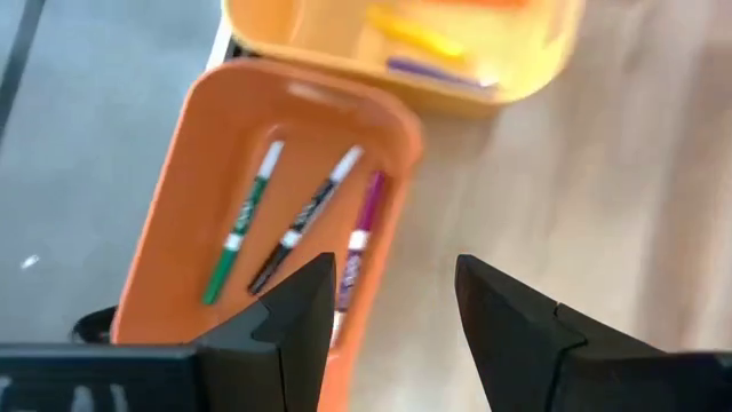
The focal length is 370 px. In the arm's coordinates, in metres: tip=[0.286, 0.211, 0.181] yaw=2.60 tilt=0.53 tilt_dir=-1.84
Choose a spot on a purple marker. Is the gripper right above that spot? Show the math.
Purple marker: pixel (359, 235)
Going straight down, the gripper lands at: (418, 270)
Offset right in the picture ≈ -0.042 m
Offset up in the picture ≈ 0.026 m
Picture right, in the arm's axes = (cos(yaw), sin(yaw)) = (cos(2.60), sin(2.60)) = (-0.857, 0.516)
Picture up, in the arm's axes = (-sin(yaw), cos(yaw)) = (-0.516, -0.857)
Move = offset right * picture right + offset up * picture up = -0.042 * (-0.857, 0.516) + 0.026 * (-0.516, -0.857) = (0.023, -0.044) m
New position = tip + move = (0.286, 0.211) + (0.023, -0.044) = (0.309, 0.167) m
Distance to move = sqrt(0.023^2 + (-0.044)^2) = 0.050 m
Lined up (within 0.02 m)? 0.050 >= 0.02, so no
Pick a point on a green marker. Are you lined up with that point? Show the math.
Green marker: pixel (232, 245)
Going straight down, the gripper lands at: (418, 270)
Offset right in the picture ≈ -0.138 m
Offset up in the picture ≈ 0.020 m
Picture right, in the arm's axes = (cos(yaw), sin(yaw)) = (cos(2.60), sin(2.60)) = (-0.857, 0.516)
Picture up, in the arm's axes = (-sin(yaw), cos(yaw)) = (-0.516, -0.857)
Move = offset right * picture right + offset up * picture up = -0.138 * (-0.857, 0.516) + 0.020 * (-0.516, -0.857) = (0.108, -0.088) m
New position = tip + move = (0.286, 0.211) + (0.108, -0.088) = (0.394, 0.123) m
Distance to move = sqrt(0.108^2 + (-0.088)^2) = 0.139 m
Lined up (within 0.02 m)? 0.139 >= 0.02, so no
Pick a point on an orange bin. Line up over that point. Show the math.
Orange bin: pixel (313, 33)
Going straight down, the gripper lands at: (418, 270)
Offset right in the picture ≈ -0.077 m
Offset up in the picture ≈ 0.187 m
Picture right, in the arm's axes = (cos(yaw), sin(yaw)) = (cos(2.60), sin(2.60)) = (-0.857, 0.516)
Picture up, in the arm's axes = (-sin(yaw), cos(yaw)) = (-0.516, -0.857)
Move = offset right * picture right + offset up * picture up = -0.077 * (-0.857, 0.516) + 0.187 * (-0.516, -0.857) = (-0.031, -0.200) m
New position = tip + move = (0.286, 0.211) + (-0.031, -0.200) = (0.255, 0.011) m
Distance to move = sqrt((-0.031)^2 + (-0.200)^2) = 0.202 m
Lined up already (within 0.02 m)? 0.202 >= 0.02, so no
